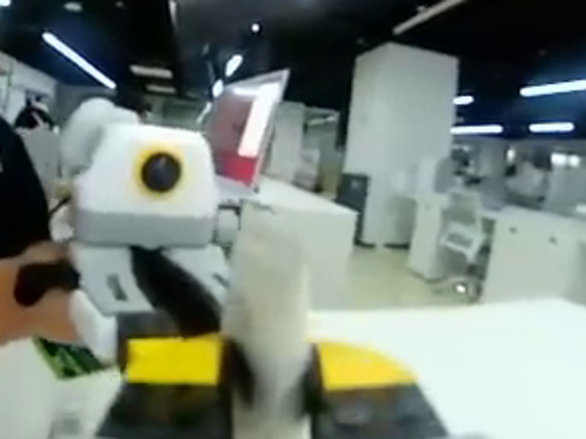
I'm trying to tell which is farther from the camera, the tube at (x=261, y=387) or the spot at (x=195, y=235). Answer in a sentence.
That would be the spot at (x=195, y=235).
How much extra distance from the camera does the spot at (x=496, y=67) have compared with the spot at (x=376, y=279)? Answer in a sentence.
My estimate is 1.28 m.
Which is at a greater distance from the camera, the spot at (x=225, y=33) or the spot at (x=528, y=193)? Tell me briefly.
The spot at (x=528, y=193), I'd say.
distance camera the spot at (x=350, y=197)
Tell me briefly.
5.21 m from the camera.
Find the real distance, not the image one, between the tube at (x=261, y=387) and the spot at (x=225, y=33). Answer in a sentence.
I get 0.89 m.
How far is the spot at (x=498, y=405) from the spot at (x=195, y=235)? Answer in a sentence.
My estimate is 0.45 m.
